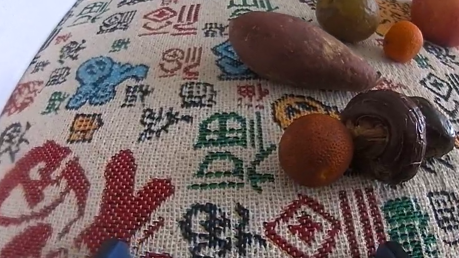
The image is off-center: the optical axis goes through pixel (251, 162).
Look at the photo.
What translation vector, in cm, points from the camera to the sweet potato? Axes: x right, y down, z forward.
(2.1, -5.7, 14.8)
